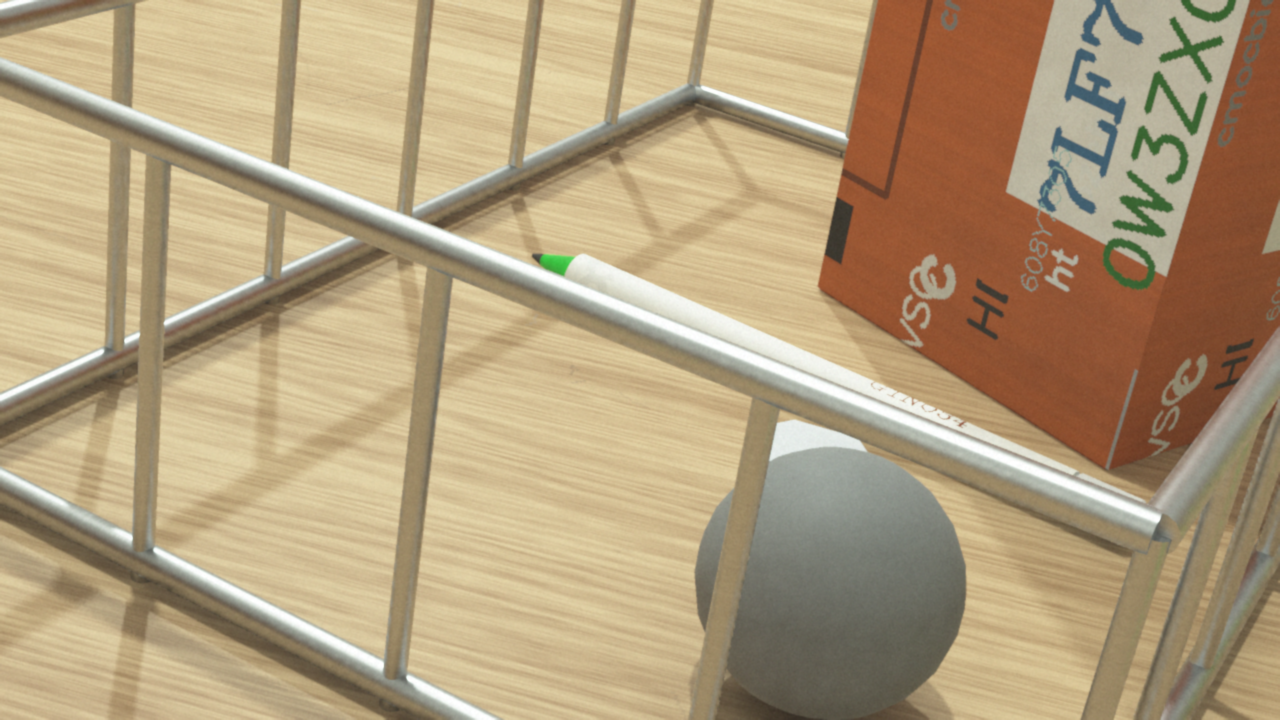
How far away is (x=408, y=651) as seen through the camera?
294mm

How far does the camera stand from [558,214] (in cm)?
47.7

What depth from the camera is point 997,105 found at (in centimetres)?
40.7

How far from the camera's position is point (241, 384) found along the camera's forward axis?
14.96 inches

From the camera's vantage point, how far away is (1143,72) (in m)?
0.38

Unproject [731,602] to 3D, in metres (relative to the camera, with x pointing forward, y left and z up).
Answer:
(0.258, -0.012, -0.032)

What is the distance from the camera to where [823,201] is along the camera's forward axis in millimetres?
511

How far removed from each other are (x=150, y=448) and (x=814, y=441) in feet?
0.43

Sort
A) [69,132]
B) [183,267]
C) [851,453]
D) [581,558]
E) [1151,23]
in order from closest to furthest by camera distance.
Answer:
[851,453] < [581,558] < [1151,23] < [183,267] < [69,132]

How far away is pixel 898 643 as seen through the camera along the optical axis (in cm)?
29.0

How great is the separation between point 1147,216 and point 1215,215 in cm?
1.3

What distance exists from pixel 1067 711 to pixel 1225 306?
0.373 ft

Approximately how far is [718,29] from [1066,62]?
0.25m

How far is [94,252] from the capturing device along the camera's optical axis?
1.382ft

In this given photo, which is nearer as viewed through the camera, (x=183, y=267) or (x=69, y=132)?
(x=183, y=267)

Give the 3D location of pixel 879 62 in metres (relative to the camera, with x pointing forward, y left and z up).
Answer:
(0.431, -0.053, 0.066)

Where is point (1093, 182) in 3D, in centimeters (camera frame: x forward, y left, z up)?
(39.0, -9.1, 3.6)

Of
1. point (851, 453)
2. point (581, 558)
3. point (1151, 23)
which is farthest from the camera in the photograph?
point (1151, 23)

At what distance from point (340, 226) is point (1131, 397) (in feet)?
0.62

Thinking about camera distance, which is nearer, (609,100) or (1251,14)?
(1251,14)

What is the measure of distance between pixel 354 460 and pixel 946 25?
0.516 feet

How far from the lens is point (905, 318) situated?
439mm

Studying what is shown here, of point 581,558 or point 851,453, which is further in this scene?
point 581,558
